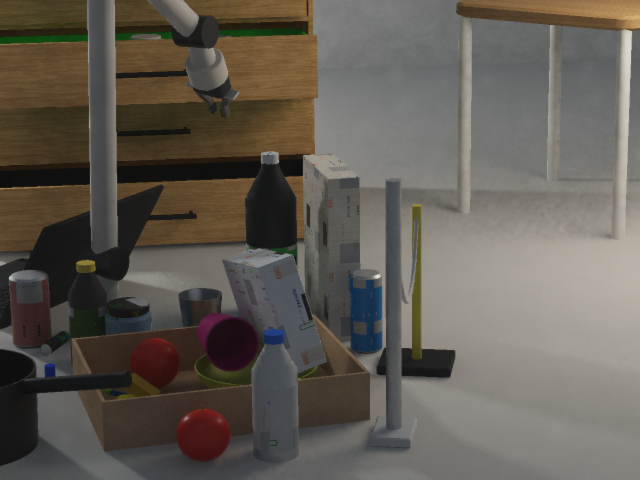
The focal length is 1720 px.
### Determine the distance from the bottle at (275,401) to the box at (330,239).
54 centimeters

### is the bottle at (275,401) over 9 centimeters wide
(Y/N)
N

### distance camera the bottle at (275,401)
239 centimeters

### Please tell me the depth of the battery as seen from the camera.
288 centimeters

